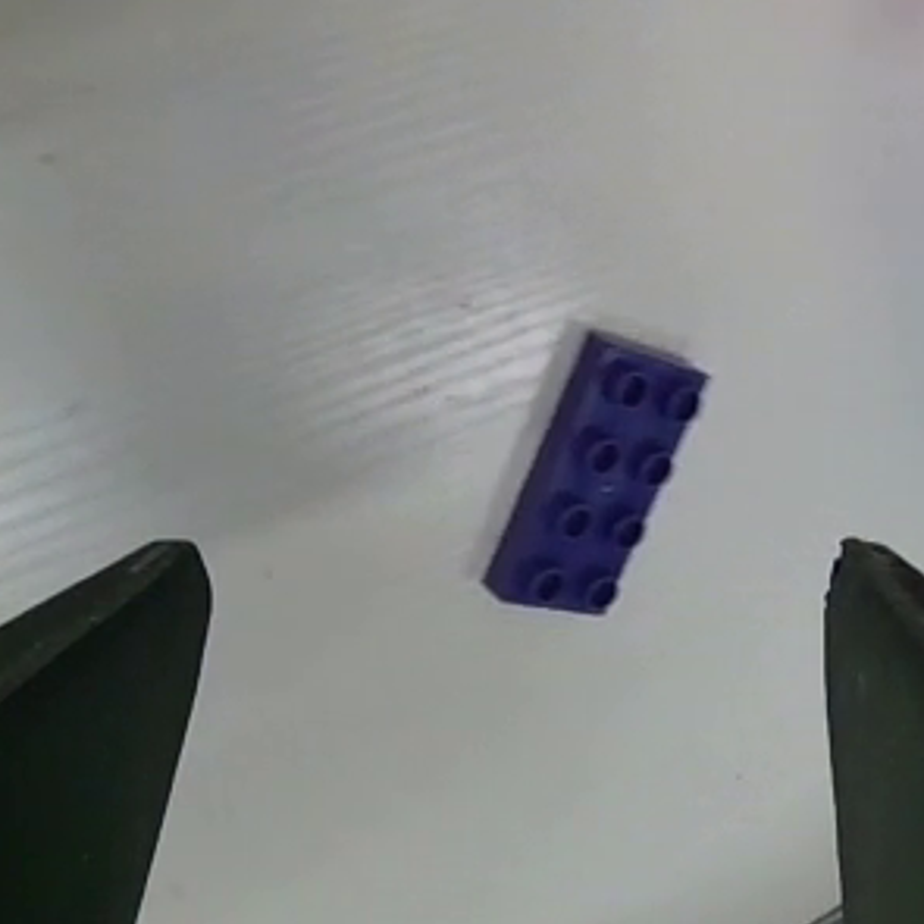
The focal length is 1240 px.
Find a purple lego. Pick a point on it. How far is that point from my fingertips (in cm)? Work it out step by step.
Where the fingertips would meet: at (473, 578), depth: about 14.9 cm
Purple lego: at (631, 399), depth: about 26.9 cm
Ahead = object depth - fingertip depth = 26.9 - 14.9 = 12.0 cm
Right of the fingertips: about 3.0 cm
Down from the fingertips: about -2.6 cm
Total distance = sqrt(ahead^2 + right^2 + down^2) = sqrt(12.0^2 + 3.0^2 + (-2.6)^2) = 12.6 cm
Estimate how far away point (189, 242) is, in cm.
21.7
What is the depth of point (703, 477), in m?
0.305
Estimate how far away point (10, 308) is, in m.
0.206
